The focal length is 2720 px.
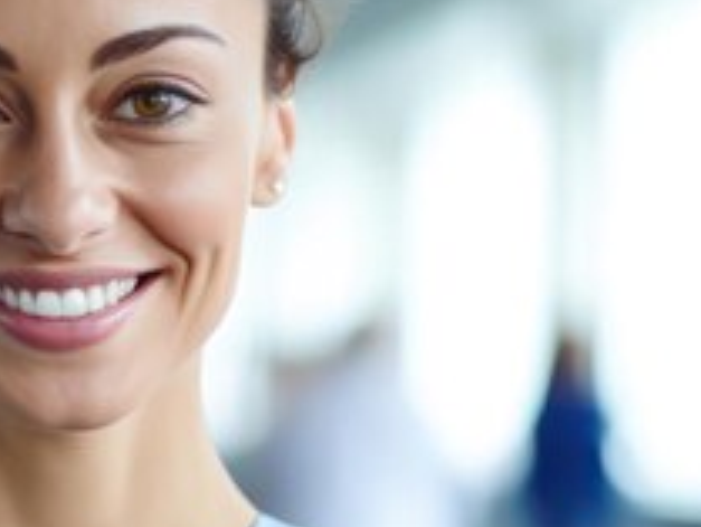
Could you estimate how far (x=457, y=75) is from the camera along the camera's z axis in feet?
48.4

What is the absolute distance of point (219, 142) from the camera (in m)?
1.38

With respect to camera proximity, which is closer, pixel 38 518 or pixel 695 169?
pixel 38 518

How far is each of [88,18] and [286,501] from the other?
5.35 metres

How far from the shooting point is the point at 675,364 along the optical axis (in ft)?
37.2

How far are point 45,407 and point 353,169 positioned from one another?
15.4 meters

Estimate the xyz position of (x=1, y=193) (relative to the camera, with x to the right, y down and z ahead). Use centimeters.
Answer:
(-17, -3, 134)

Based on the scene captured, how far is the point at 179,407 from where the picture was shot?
1.47 m

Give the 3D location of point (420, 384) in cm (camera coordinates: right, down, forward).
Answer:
(38, 66, 1494)

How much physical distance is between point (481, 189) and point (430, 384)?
1120 millimetres

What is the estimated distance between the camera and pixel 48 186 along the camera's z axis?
1321mm

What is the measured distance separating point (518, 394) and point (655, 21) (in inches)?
104

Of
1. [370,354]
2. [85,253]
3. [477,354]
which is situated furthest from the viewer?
[477,354]

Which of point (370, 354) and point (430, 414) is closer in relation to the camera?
point (370, 354)

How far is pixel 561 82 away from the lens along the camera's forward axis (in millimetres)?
12979

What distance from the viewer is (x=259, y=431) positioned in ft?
56.3

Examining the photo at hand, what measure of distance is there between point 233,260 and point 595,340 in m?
10.7

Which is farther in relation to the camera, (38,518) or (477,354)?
(477,354)

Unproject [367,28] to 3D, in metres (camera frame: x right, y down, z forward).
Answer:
(0.09, -1.22, 14.24)

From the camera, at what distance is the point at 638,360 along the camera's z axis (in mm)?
11721

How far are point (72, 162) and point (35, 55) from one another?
57mm

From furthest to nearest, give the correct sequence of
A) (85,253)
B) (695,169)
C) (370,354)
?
(695,169) > (370,354) > (85,253)

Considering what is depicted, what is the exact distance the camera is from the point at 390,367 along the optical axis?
661 cm
